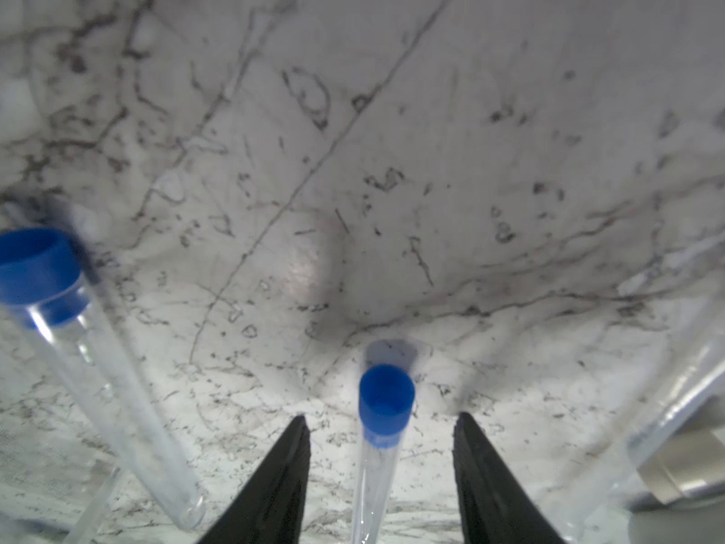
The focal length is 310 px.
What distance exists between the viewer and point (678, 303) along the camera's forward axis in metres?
0.067

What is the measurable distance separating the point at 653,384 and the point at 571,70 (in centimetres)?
8.5

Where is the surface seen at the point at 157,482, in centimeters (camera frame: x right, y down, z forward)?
(-9.8, 9.4, 15.4)

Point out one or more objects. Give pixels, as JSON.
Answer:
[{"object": "clear blue-capped plastic tube", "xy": [376, 452]}]

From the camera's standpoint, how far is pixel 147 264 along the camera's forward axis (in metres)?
0.079

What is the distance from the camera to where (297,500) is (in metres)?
0.085

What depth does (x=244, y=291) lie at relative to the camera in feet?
0.264

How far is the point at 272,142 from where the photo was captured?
5.8cm

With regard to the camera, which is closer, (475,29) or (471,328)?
(475,29)

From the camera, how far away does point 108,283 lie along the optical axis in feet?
0.278

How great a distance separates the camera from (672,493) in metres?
0.087

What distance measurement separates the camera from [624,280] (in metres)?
0.065

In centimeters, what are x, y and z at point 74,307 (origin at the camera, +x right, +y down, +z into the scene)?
(-7.1, 0.8, 7.9)

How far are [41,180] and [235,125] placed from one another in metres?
0.048

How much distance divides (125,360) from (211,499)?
0.110 meters

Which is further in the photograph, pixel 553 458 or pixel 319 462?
pixel 319 462

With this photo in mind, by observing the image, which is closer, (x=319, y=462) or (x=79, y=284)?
(x=79, y=284)

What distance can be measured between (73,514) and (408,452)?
0.779 feet
